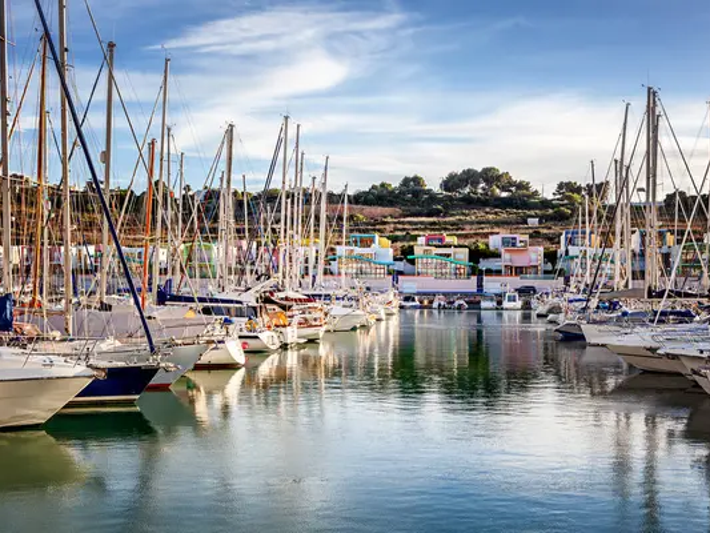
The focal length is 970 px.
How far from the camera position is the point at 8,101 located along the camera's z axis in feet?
82.7

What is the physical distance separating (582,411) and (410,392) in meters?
6.45

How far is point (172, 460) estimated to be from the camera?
20555 mm

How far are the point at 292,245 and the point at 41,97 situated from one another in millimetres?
41252

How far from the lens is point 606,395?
3180 cm

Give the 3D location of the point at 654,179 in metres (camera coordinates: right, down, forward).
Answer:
(13.61, -3.96, 44.10)

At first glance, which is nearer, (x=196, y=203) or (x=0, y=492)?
(x=0, y=492)

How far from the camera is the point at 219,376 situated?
35823 mm

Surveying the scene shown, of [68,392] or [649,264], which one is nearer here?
[68,392]

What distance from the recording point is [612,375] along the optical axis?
125 feet

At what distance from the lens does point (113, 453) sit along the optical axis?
2106 centimetres

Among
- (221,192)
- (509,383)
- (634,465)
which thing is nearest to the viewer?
(634,465)

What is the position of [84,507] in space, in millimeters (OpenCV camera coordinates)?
(-4670, 4153, 16791)

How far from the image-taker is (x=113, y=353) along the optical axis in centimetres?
2636

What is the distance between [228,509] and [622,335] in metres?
22.2

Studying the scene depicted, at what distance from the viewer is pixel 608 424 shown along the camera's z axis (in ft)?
84.1

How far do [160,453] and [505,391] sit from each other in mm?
15218

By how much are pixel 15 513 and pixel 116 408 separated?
9.70 metres

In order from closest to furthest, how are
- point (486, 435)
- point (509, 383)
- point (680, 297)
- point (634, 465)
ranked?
point (634, 465) < point (486, 435) < point (509, 383) < point (680, 297)

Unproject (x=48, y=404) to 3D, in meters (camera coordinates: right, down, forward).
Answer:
(-6.98, 3.14, 22.15)

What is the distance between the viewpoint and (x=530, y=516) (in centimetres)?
1621

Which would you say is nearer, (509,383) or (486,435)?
(486,435)

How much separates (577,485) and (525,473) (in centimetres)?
129
